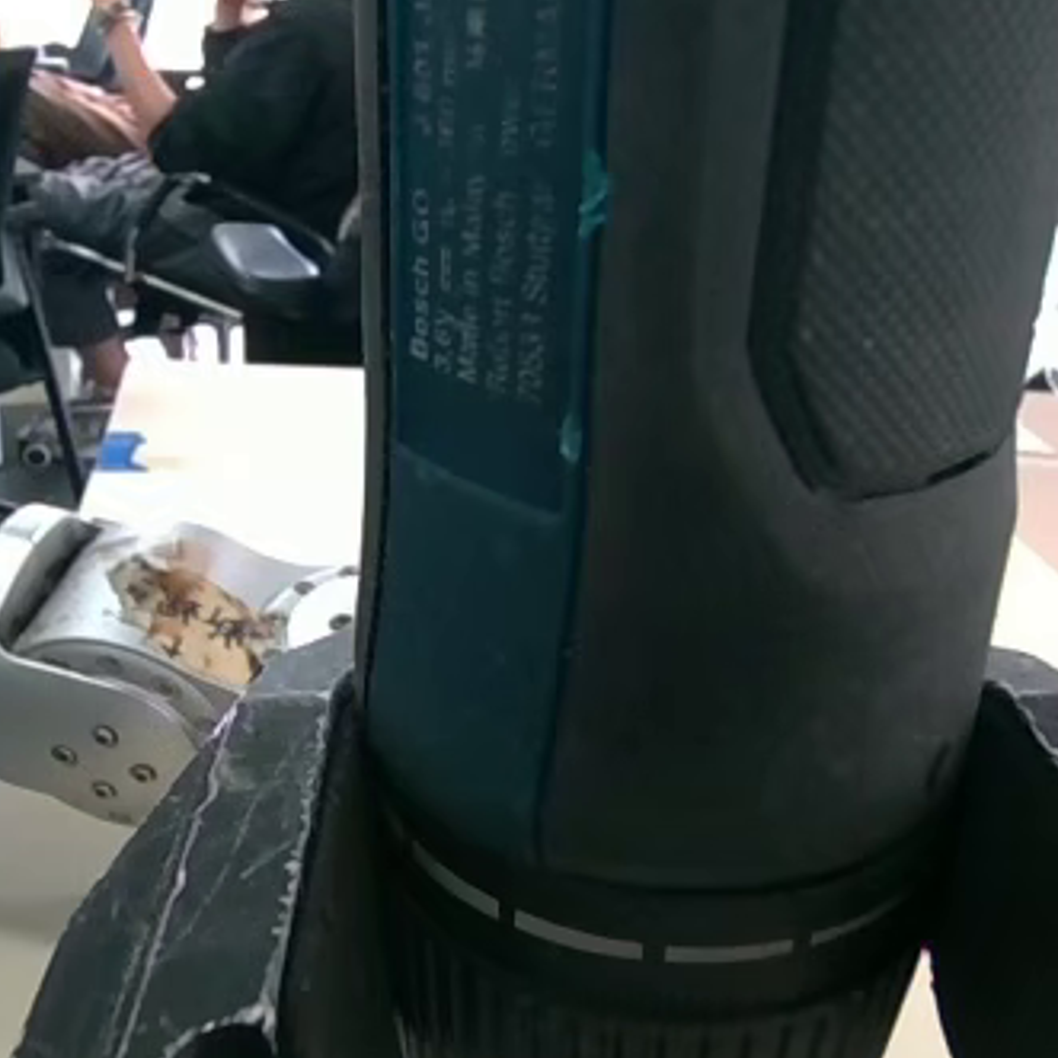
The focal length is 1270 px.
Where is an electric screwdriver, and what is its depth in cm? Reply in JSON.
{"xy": [701, 353], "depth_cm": 5.7}
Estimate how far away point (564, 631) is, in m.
0.063
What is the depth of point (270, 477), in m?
0.519
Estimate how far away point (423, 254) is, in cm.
6.1
